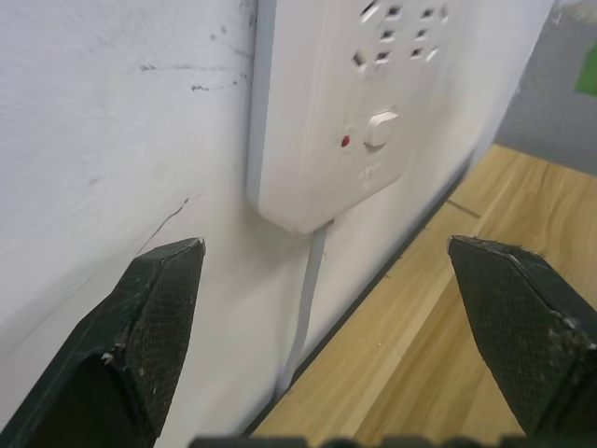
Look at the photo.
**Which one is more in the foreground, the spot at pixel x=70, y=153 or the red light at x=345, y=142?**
spot at pixel x=70, y=153

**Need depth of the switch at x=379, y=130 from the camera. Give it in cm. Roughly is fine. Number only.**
15

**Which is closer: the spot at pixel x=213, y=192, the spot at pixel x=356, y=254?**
spot at pixel x=213, y=192

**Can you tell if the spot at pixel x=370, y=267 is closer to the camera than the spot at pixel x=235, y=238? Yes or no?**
no

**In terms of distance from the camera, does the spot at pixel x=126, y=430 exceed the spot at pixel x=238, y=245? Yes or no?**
no

